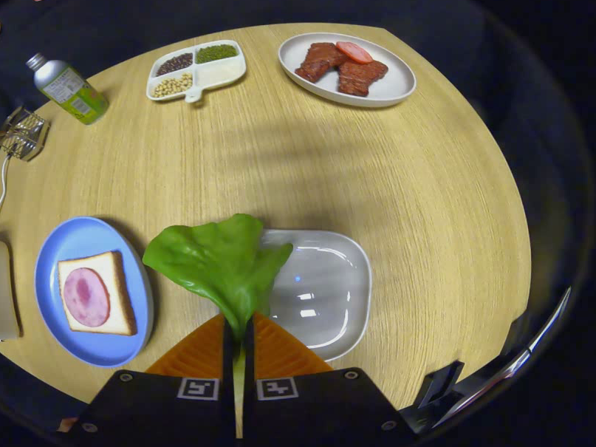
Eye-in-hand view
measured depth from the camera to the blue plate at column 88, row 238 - 0.207 m
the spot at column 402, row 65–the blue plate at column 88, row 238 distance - 0.524 m
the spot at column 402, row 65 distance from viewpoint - 0.274 m
